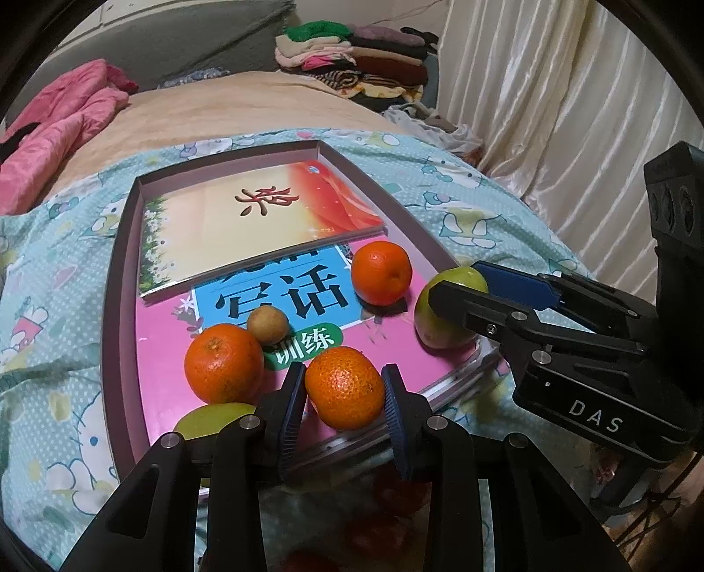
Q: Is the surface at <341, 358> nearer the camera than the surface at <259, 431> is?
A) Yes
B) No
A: B) No
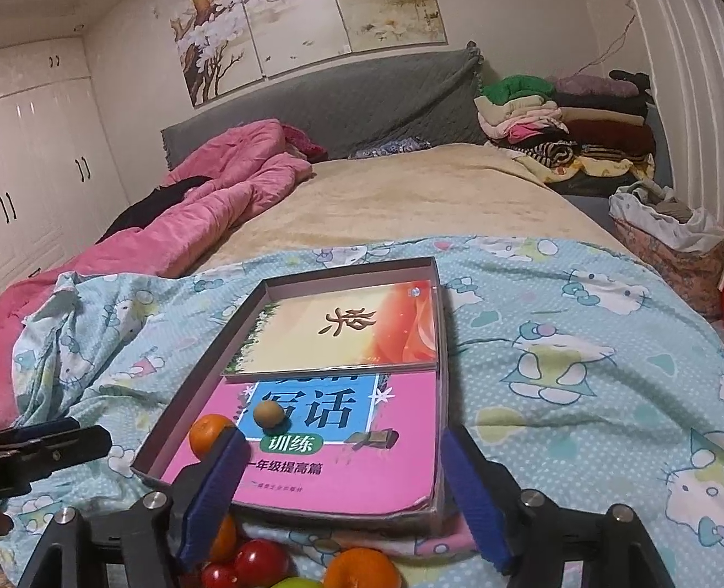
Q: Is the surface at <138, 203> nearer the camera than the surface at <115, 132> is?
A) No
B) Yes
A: B) Yes
